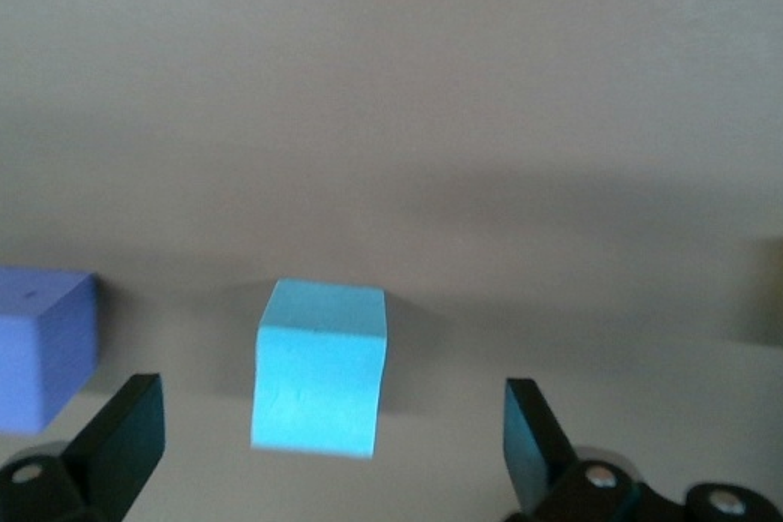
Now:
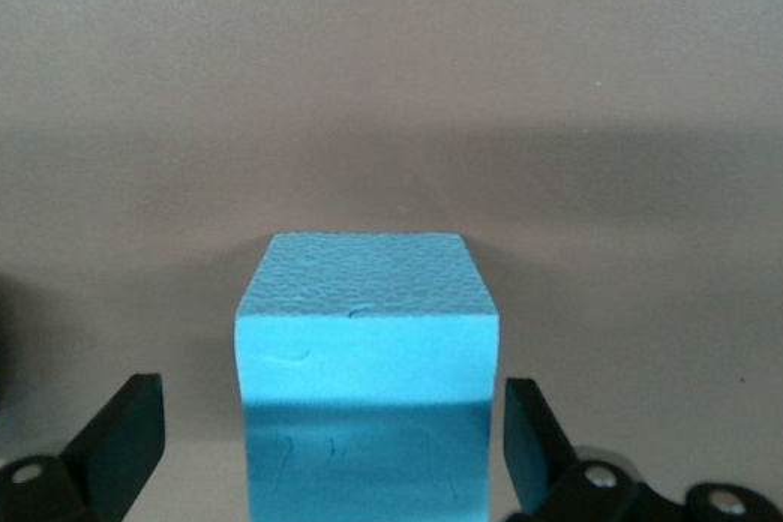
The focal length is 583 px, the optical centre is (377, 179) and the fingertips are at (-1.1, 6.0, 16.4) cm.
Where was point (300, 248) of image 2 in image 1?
[293, 289]
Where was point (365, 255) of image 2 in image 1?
[327, 297]
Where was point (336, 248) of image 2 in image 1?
[312, 291]
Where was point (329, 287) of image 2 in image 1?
[305, 314]
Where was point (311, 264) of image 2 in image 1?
[297, 300]
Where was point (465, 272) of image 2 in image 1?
[378, 313]
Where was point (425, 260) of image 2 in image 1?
[359, 303]
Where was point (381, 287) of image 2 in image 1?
[332, 317]
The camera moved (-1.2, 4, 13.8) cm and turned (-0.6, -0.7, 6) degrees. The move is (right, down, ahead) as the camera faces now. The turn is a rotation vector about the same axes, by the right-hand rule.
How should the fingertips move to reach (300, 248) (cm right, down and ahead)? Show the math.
Same point in image 1: (293, 289)
Lens distortion: too large to triangulate
Depth: about 17.3 cm
Right of the camera = (x - centre x) * depth / focal length = (300 - 377) * 17.3 / 583 = -2.3 cm
Down from the camera = (y - centre y) * depth / focal length = (248 - 179) * 17.3 / 583 = 2.0 cm
From the fingertips = (right, down, depth) - fingertips = (-2.3, 2.0, 17.3) - (-1.1, 6.0, 16.4) = (-1.2, -4.0, 0.9) cm
Between the fingers? no
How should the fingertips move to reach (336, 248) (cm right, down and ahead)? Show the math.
Same point in image 1: (312, 291)
Lens distortion: too large to triangulate
Depth: about 17.3 cm
Right of the camera = (x - centre x) * depth / focal length = (336 - 377) * 17.3 / 583 = -1.2 cm
Down from the camera = (y - centre y) * depth / focal length = (248 - 179) * 17.3 / 583 = 2.0 cm
From the fingertips = (right, down, depth) - fingertips = (-1.2, 2.0, 17.3) - (-1.1, 6.0, 16.4) = (-0.1, -4.0, 0.9) cm
Between the fingers? no
